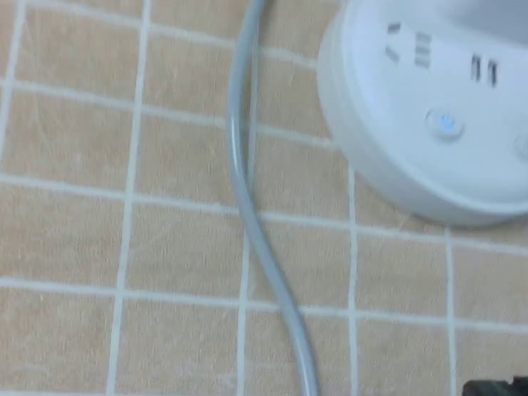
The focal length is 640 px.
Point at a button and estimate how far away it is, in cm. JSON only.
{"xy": [444, 126], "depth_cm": 29.4}
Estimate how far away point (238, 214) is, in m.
0.278
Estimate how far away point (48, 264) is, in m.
0.245
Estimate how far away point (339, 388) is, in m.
0.275
